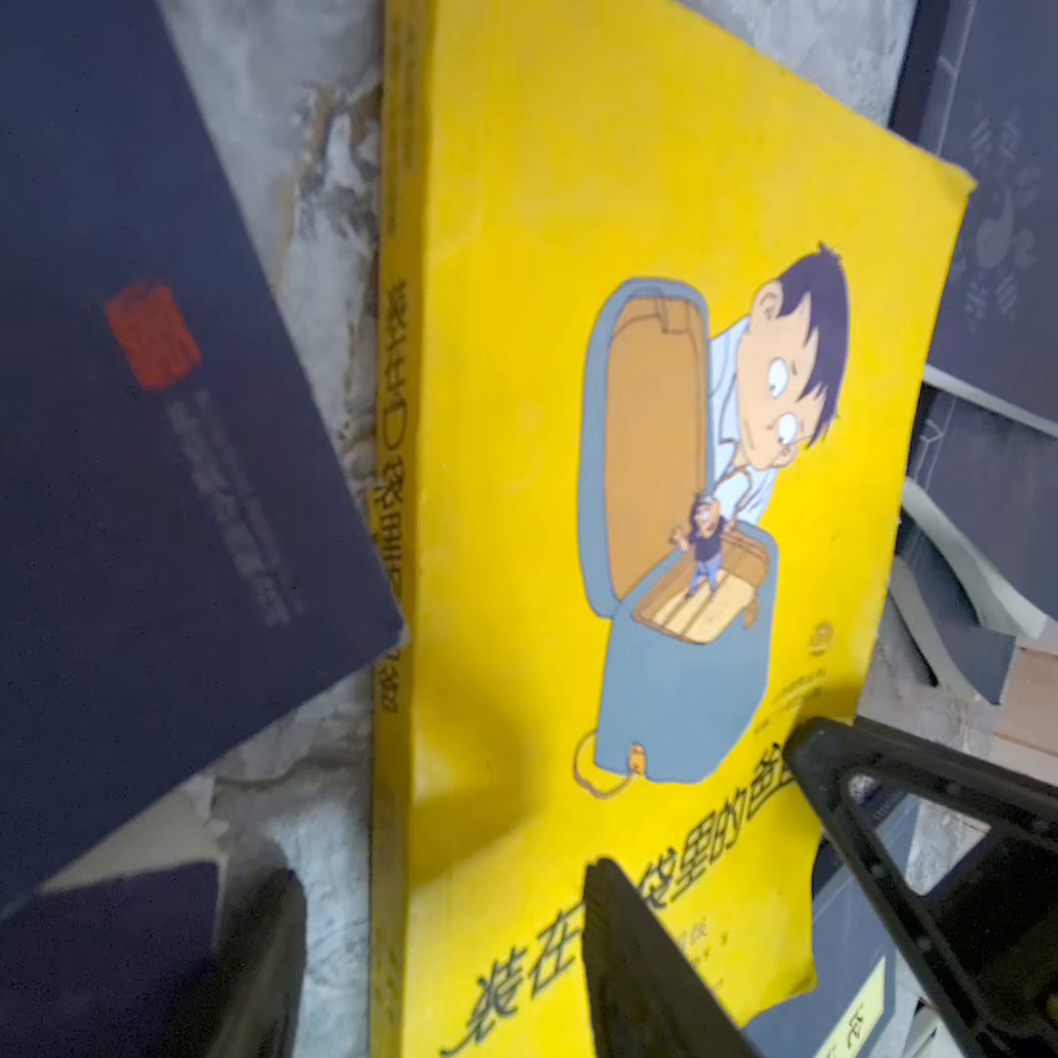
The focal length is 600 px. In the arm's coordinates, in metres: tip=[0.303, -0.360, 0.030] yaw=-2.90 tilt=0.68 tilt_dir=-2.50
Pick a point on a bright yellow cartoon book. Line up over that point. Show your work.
Bright yellow cartoon book: at (665, 243)
Spot straight below the gripper: (444, 886)
Offset right in the image ~ 0.043 m
Offset up in the image ~ 0.094 m
Image right, in the arm's axes = (cos(yaw), sin(yaw)) = (cos(-2.90), sin(-2.90)) = (-0.971, -0.239)
Image up, in the arm's axes = (-sin(yaw), cos(yaw)) = (0.239, -0.971)
Move = offset right * image right + offset up * image up = 0.043 * (-0.971, -0.239) + 0.094 * (0.239, -0.971) = (-0.019, -0.102) m
Target = tip + move = (0.303, -0.360) + (-0.019, -0.102) = (0.284, -0.462) m
Length of the move = sqrt((-0.019)**2 + (-0.102)**2) = 0.104 m
Already lined up (within 0.02 m)? 0.104 >= 0.02, so no
